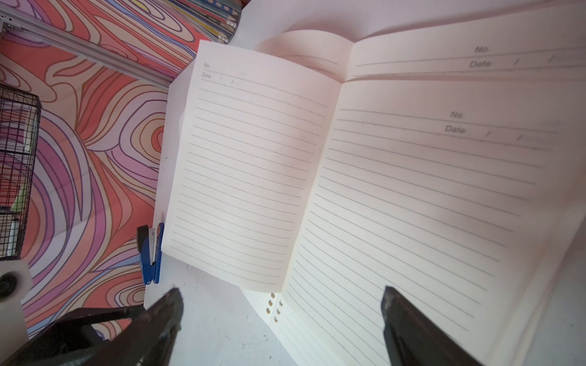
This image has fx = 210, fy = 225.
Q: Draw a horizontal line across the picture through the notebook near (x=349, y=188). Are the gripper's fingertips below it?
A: Yes.
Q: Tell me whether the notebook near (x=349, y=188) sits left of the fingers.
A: no
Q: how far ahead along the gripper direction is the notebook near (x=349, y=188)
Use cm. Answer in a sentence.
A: The remaining forward travel before the fingers are even with the notebook near (x=349, y=188) is 9.9 centimeters.
